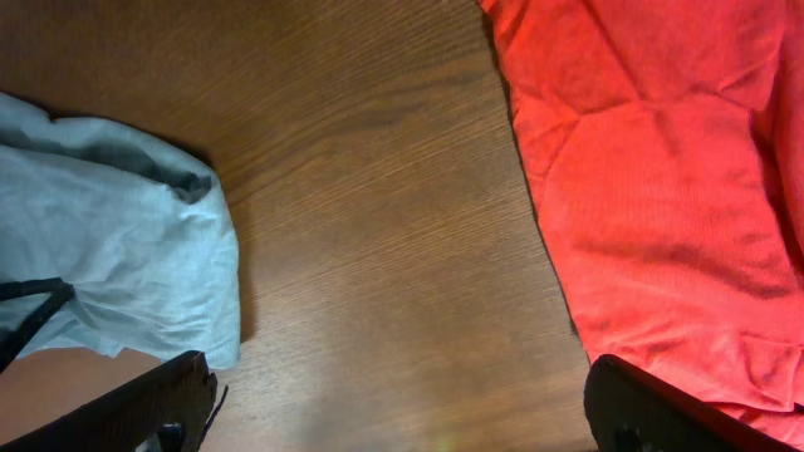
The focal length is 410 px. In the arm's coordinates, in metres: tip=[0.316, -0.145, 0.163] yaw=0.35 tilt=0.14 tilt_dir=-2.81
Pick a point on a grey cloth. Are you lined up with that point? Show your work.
Grey cloth: at (116, 221)
Spot straight below the gripper: (440, 166)
Error right in the picture: about -0.224 m
Error up in the picture: about -0.044 m
Picture right, in the arm's axes = (cos(yaw), sin(yaw)) = (cos(0.35), sin(0.35)) = (0.939, 0.343)
Picture up, in the arm's axes = (-sin(yaw), cos(yaw)) = (-0.343, 0.939)
Move = error right * picture right + error up * picture up = -0.224 * (0.939, 0.343) + (-0.044) * (-0.343, 0.939) = (-0.195, -0.118) m
Goal = tip + move = (0.316, -0.145) + (-0.195, -0.118) = (0.121, -0.263) m
Length of the move = sqrt((-0.195)^2 + (-0.118)^2) = 0.228 m
Lined up (within 0.02 m)? 0.228 >= 0.02, so no
